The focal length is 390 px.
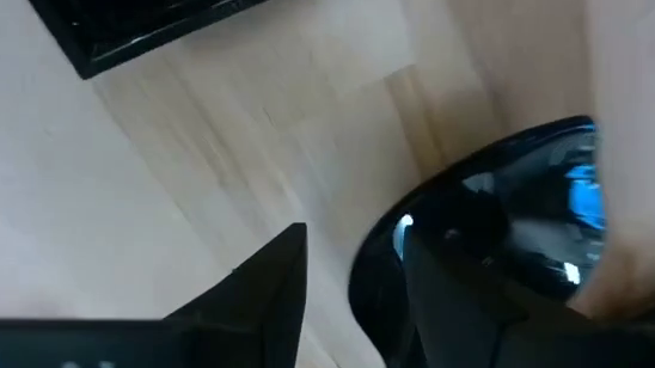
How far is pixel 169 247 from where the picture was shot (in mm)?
129

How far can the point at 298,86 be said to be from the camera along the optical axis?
11.3cm

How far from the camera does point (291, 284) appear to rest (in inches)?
2.95

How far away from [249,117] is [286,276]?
59 mm

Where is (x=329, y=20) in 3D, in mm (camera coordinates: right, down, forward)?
(0, -45, 107)

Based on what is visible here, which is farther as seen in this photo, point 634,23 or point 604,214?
point 604,214

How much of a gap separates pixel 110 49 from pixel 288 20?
0.04 meters

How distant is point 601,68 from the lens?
126 mm

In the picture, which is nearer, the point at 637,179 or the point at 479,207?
the point at 479,207

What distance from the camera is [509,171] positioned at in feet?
0.38

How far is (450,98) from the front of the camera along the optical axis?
12.2 centimetres

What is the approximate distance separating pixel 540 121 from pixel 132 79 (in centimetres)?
13.0

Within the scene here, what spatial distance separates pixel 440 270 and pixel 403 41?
0.07m

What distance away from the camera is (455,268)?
0.08 metres

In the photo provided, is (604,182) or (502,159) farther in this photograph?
(604,182)

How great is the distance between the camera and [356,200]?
0.13 m

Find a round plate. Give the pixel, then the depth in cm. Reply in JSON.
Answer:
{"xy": [504, 234], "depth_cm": 12.4}

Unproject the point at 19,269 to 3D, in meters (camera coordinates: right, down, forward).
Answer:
(-0.099, 0.028, 0.124)
